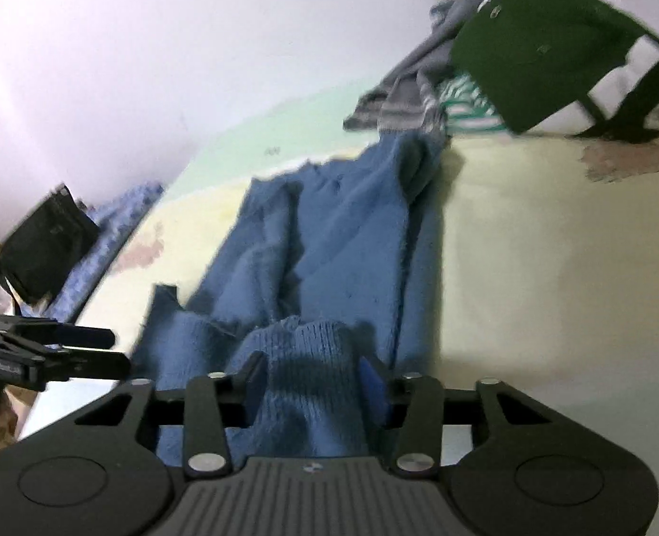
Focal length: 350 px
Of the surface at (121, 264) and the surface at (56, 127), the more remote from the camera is the surface at (56, 127).
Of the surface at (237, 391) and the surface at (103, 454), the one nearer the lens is the surface at (103, 454).
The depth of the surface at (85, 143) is 30.1 inches.
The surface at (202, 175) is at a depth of 22.4 inches.
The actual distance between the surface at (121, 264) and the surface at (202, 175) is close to 8.1 inches.
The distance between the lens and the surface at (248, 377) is 4.1 inches.
